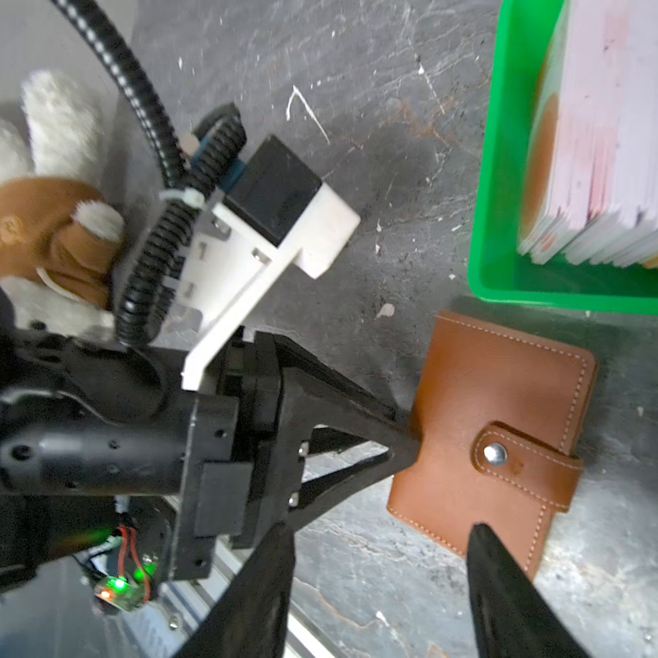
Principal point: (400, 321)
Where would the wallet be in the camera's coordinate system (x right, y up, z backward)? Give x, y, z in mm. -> (56, -23, -168)
